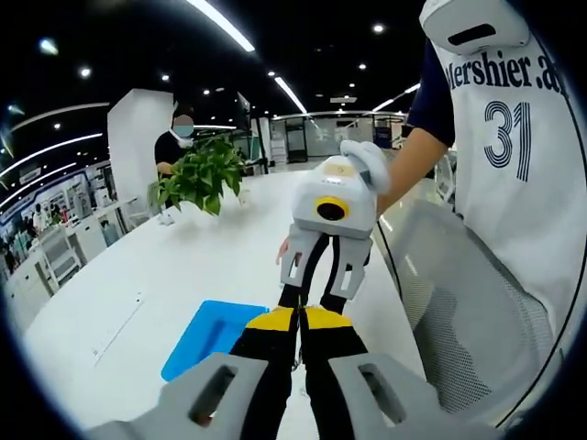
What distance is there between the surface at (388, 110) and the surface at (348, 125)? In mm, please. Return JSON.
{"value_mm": 1533}

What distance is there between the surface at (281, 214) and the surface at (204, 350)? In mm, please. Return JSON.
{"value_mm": 597}

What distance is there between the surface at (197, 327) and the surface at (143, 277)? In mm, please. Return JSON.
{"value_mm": 344}

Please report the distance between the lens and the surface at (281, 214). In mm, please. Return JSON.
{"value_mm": 778}

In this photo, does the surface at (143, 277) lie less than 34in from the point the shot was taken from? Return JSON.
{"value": true}

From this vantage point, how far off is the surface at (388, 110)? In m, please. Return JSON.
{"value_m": 4.984}

